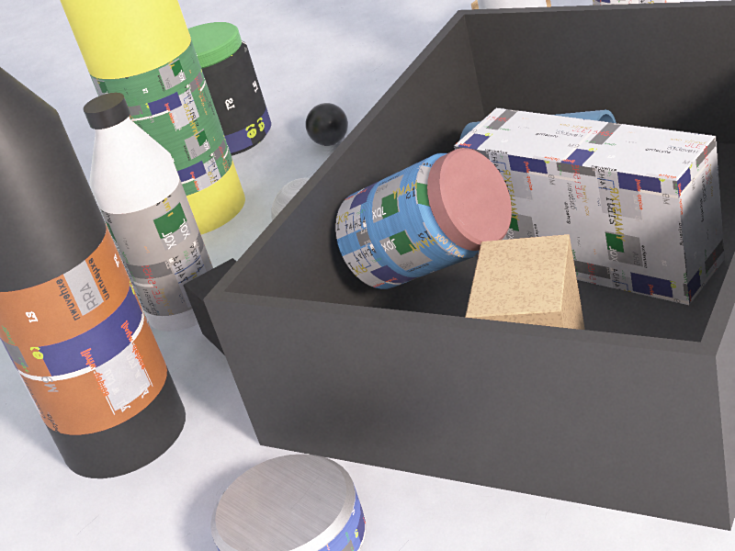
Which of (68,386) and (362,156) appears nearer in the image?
(68,386)

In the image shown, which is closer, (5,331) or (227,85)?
(5,331)

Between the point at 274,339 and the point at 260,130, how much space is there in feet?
1.532

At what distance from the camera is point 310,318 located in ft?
2.147

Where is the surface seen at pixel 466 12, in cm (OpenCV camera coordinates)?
(8.1, -21.7, 95.2)

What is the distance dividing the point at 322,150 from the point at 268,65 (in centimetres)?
23.7

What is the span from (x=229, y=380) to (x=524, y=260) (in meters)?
0.243

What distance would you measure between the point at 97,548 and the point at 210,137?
0.388 m

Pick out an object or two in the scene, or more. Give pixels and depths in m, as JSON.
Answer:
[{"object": "box", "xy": [612, 197], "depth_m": 0.748}, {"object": "jar", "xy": [424, 219], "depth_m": 0.721}]

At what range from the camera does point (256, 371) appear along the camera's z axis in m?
0.707

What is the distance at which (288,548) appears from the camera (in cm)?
62.3

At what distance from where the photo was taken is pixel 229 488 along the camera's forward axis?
674 mm

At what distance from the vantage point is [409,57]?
47.36 inches

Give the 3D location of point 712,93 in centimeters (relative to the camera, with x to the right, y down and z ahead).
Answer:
(26.7, -14.1, 89.4)

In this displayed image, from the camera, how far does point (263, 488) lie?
0.667m

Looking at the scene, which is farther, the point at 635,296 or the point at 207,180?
the point at 207,180

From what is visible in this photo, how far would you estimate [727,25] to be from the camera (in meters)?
0.856

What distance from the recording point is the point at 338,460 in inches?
28.47
